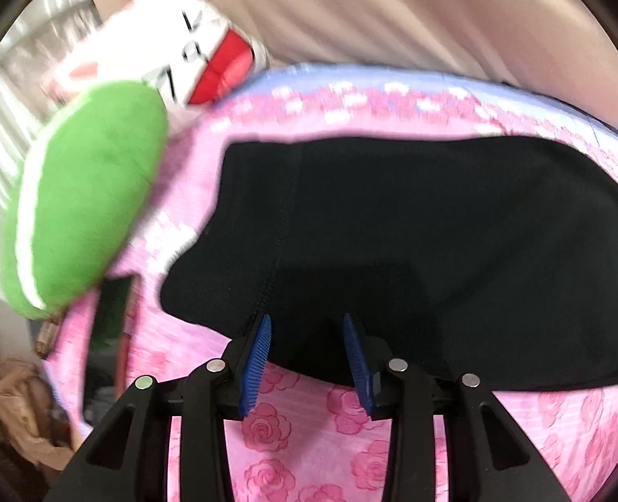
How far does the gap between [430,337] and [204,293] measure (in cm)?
14.8

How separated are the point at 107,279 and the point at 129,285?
48 millimetres

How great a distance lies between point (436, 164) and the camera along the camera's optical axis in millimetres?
168

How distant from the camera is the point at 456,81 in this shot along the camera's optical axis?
304 millimetres

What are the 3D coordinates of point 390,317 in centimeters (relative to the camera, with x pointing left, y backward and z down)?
(-4.5, -13.0, 3.7)

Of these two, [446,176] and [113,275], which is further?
[113,275]

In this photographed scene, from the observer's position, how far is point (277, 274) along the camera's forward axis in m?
0.156

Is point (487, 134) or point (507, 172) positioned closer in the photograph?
point (507, 172)

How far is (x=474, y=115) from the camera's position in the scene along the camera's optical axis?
9.39 inches

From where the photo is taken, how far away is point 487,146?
17.7cm

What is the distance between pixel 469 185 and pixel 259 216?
16.1cm

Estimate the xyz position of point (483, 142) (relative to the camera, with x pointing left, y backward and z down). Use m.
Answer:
(-0.170, -0.182, -0.106)

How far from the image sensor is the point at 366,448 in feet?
0.324

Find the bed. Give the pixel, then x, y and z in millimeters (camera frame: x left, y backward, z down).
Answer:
[307, 455], at (0, -102, 112)

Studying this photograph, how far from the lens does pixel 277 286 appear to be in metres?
0.153

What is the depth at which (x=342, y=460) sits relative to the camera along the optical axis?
3.84 inches

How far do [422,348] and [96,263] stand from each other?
0.285 m

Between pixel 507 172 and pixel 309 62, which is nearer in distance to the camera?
pixel 507 172
